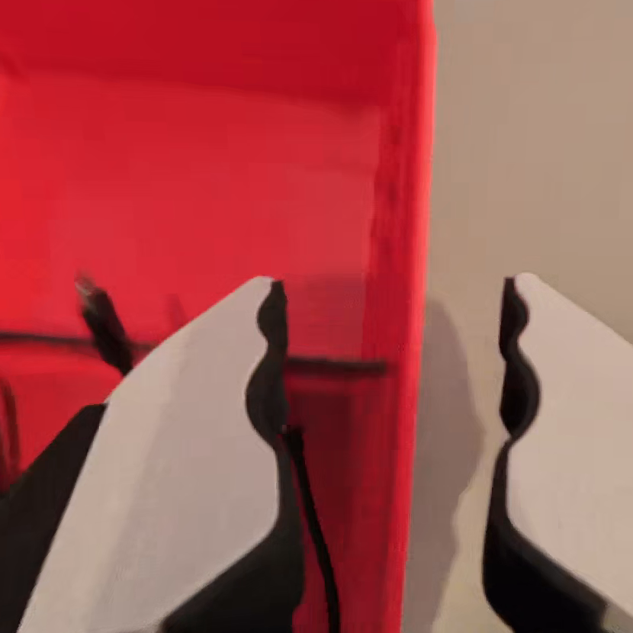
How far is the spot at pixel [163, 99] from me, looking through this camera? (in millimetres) 305 millimetres.
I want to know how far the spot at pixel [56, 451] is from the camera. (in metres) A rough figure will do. Approximately 0.09 metres.
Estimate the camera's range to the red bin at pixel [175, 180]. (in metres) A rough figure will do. Estimated at 0.30 metres.
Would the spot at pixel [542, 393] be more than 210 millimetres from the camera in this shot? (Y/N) N.
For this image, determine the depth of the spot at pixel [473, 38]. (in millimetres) 305 millimetres or so.
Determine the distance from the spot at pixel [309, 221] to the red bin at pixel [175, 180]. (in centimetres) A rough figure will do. I get 6 centimetres.
